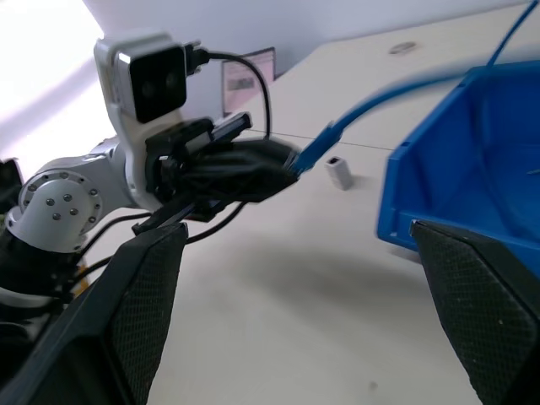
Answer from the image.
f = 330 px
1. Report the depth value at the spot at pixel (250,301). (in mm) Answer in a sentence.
Along the camera's viewing axis, the spot at pixel (250,301) is 307 mm out.
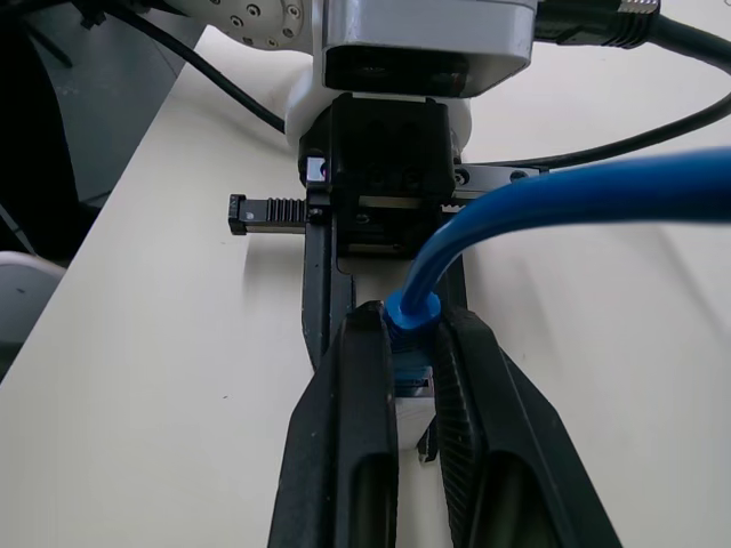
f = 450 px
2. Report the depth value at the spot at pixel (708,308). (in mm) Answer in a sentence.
Along the camera's viewing axis, the spot at pixel (708,308) is 185 mm out.
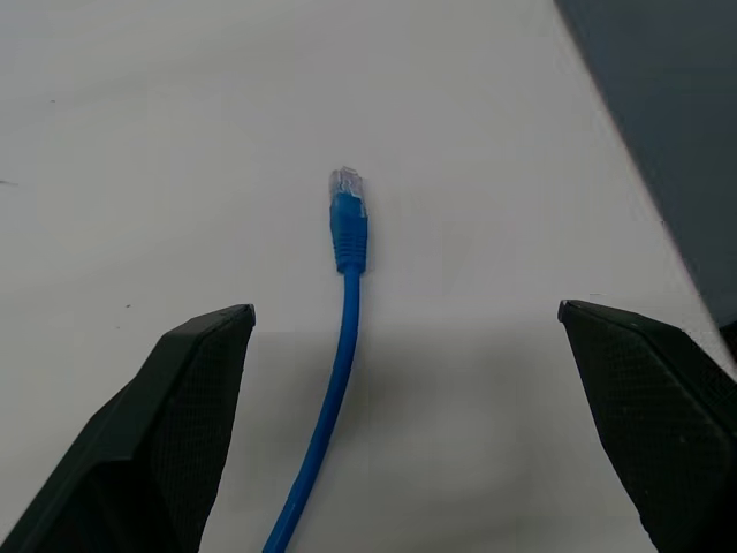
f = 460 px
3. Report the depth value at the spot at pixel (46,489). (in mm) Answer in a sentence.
Along the camera's viewing axis, the spot at pixel (46,489) is 57 mm out.
